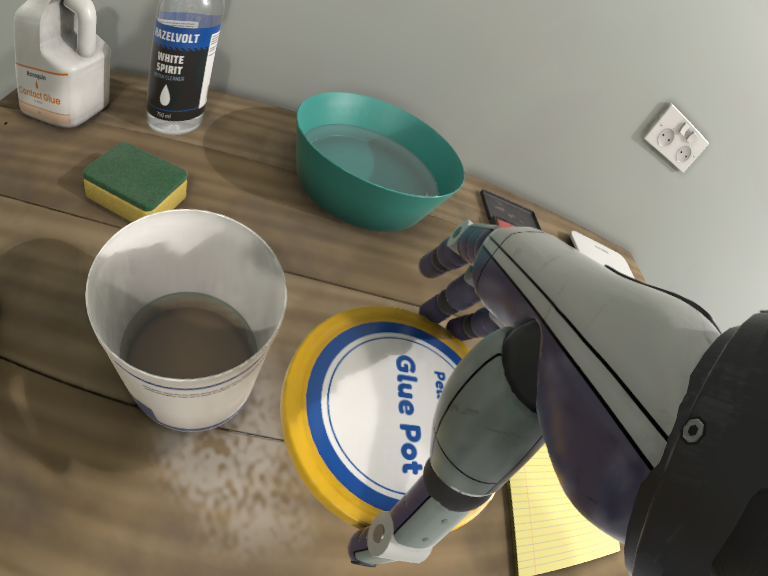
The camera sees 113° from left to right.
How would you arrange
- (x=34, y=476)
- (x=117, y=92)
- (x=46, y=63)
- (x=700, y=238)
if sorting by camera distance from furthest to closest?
(x=700, y=238)
(x=117, y=92)
(x=46, y=63)
(x=34, y=476)

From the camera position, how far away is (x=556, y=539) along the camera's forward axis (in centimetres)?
27.6

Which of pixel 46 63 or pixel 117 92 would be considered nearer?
pixel 46 63

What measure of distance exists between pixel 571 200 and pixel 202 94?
25.06 inches

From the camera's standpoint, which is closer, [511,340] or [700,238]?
[511,340]

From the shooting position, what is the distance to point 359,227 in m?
0.424

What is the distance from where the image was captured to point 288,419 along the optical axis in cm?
14.3

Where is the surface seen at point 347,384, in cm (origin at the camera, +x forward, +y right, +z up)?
(16.6, -1.6, -4.2)

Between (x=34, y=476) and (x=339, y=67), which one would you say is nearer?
(x=34, y=476)

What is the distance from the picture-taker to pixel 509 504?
28.9 centimetres

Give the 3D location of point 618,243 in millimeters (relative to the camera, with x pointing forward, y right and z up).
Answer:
(748, 517, 98)

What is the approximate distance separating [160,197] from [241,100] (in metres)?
0.279

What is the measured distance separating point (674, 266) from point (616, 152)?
0.441m

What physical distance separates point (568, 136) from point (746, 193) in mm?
535

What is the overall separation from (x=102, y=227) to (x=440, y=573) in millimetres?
408

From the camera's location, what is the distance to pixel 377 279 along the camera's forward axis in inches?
15.35

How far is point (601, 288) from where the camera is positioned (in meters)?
0.070

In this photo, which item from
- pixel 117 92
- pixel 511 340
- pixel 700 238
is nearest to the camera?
pixel 511 340

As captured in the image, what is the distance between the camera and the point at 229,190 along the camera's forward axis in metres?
0.382

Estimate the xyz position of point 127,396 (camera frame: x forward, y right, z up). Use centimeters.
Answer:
(22.5, -18.0, -7.6)

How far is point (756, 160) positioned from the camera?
20.99 inches

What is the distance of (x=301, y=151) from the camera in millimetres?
385

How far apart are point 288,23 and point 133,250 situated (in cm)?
40.7
